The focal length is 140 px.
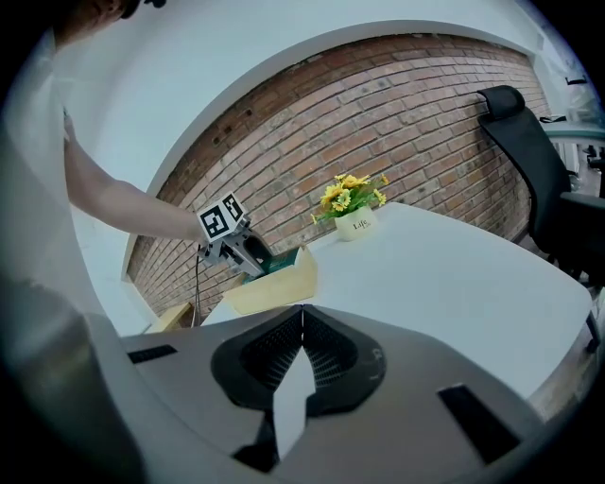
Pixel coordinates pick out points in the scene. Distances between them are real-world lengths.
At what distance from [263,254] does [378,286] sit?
0.275 meters

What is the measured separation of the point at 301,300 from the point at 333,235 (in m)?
0.312

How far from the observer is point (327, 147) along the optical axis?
1.585 ft

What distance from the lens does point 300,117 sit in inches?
17.95

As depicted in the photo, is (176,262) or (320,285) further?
(176,262)

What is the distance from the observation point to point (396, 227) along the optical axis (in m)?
0.333

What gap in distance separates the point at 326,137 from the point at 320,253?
17.04 inches

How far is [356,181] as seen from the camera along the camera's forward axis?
0.373 meters

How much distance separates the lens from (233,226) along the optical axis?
260 mm

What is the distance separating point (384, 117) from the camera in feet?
1.330

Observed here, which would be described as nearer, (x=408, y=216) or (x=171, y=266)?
(x=408, y=216)

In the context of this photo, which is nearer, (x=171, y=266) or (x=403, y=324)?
(x=403, y=324)

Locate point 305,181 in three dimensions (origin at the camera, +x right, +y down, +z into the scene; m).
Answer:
(0.011, -0.228, 0.539)

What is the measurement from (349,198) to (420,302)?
301mm

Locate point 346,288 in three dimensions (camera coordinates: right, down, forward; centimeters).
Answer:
(7.9, 8.9, 24.8)

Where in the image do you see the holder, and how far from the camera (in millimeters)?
[275, 283], 280 millimeters

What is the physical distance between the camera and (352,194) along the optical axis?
1.232 ft

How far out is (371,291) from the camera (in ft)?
0.683
